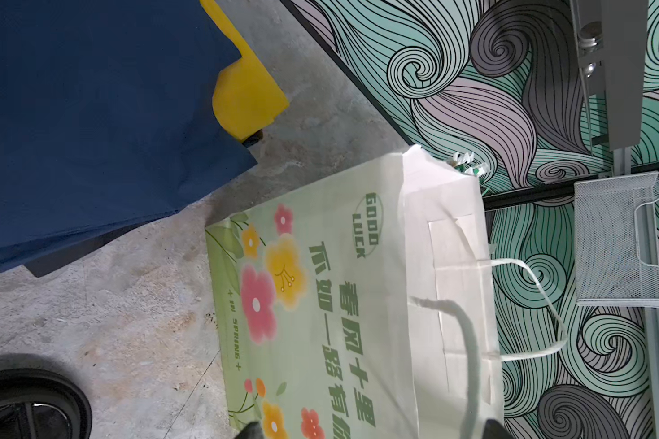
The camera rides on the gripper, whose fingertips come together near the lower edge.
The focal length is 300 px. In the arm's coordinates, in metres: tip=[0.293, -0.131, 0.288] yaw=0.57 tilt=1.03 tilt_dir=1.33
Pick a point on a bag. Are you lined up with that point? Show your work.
Bag: at (340, 267)
Where the gripper would land if lowered vertically: (125, 359)
Gap right in the image ≈ 0.054 m
Gap up in the image ≈ 0.062 m
Image right, in the arm's axes = (cos(yaw), sin(yaw)) = (cos(0.57), sin(0.57)) = (0.842, 0.540)
Image up, in the arm's axes = (-sin(yaw), cos(yaw)) = (-0.540, 0.842)
Move = gap right × image right + gap up × image up = 0.054 × (0.842, 0.540) + 0.062 × (-0.540, 0.842) = (0.012, 0.081) m
Target = tip + move = (0.293, -0.131) + (0.012, 0.081) = (0.305, -0.050) m
Distance to move = √(0.012² + 0.081²) = 0.082 m
Lined up (within 0.02 m)? 0.082 ≥ 0.02, so no
